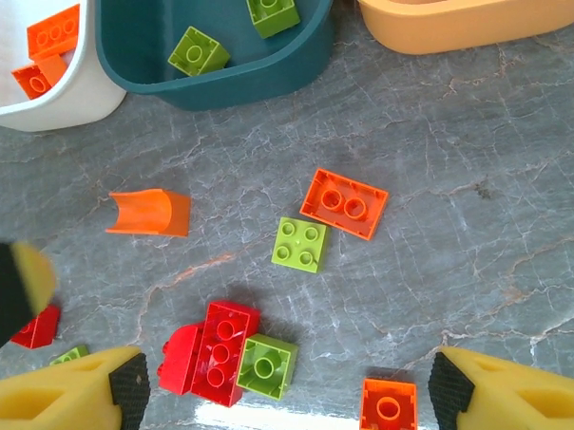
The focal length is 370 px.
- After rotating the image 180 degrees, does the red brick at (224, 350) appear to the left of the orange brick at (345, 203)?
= no
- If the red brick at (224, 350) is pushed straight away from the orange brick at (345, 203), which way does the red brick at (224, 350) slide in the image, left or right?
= left
